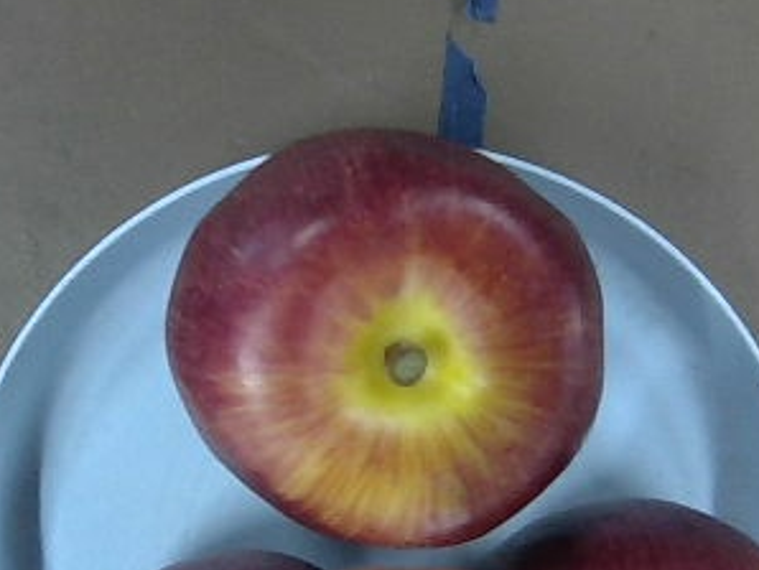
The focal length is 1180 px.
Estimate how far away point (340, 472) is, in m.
0.194
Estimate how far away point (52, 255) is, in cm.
26.5
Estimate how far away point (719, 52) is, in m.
0.253
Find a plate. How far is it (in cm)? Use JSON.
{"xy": [90, 487], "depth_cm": 26.7}
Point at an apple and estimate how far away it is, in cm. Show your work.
Location: (385, 309)
Edges: (238, 183), (543, 487)
Size in pixels = √((543 - 238)² + (487 - 183)²) = 431 px
Physical size ≈ 7.4 cm
Distance = focal length × physical size / size in pixels = 1180 × 7.4 / 431 = 20.3 cm
